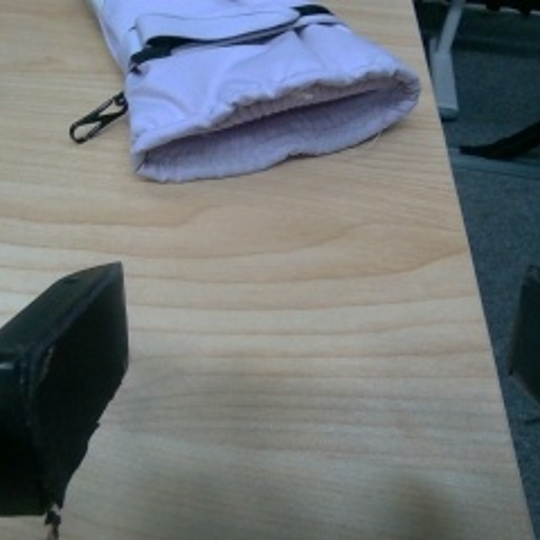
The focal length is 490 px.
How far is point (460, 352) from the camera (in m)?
0.14
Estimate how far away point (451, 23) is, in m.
1.54
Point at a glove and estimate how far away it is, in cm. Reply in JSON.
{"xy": [257, 84], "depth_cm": 17.7}
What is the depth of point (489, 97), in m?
1.47
